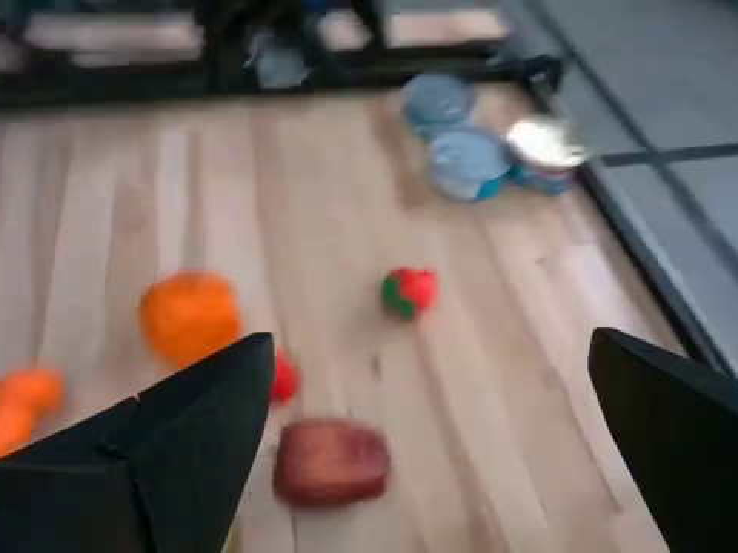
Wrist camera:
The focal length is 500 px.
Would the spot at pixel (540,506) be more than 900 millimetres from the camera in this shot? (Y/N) N.
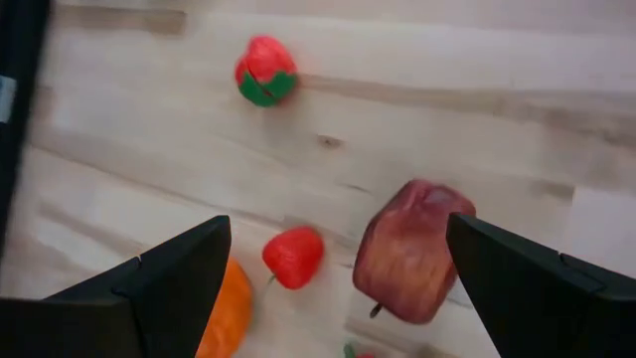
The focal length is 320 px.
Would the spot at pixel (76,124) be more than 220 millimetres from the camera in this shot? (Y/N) Y.
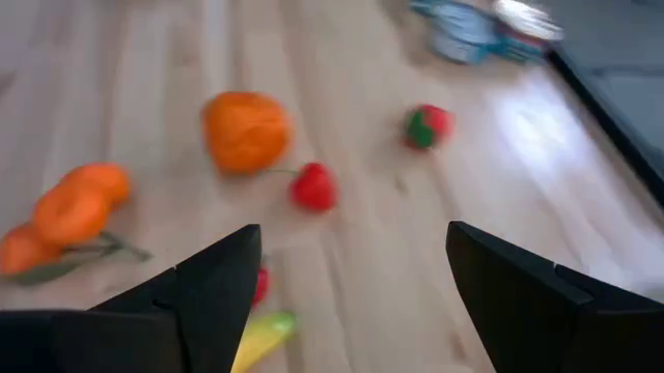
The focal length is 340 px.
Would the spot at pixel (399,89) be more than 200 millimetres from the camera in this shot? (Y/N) Y.
